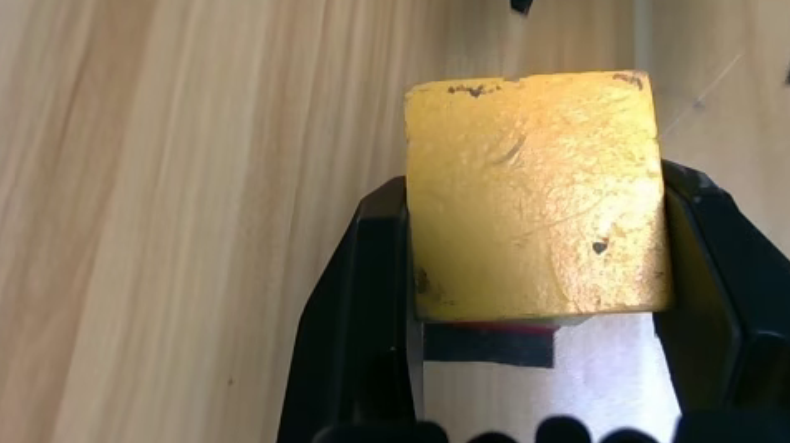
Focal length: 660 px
Tell me how wide the yellow block is. I need it in centimeters. Round it.
Answer: 4 cm
